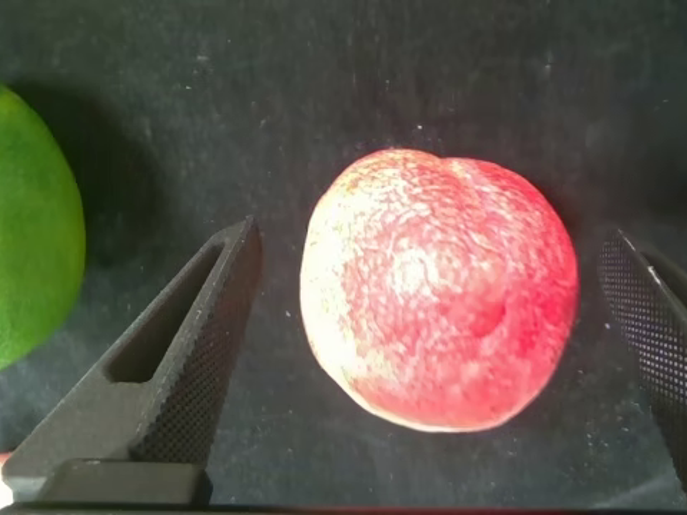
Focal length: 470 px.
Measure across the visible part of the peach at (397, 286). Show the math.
True span ≈ 5.6 cm
Endpoints: (300, 272), (576, 314)
Span in pixels = √((576 − 300)² + (314 − 272)²) = 279 px
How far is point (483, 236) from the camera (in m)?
0.083
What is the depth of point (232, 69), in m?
0.128
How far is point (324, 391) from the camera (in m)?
0.166
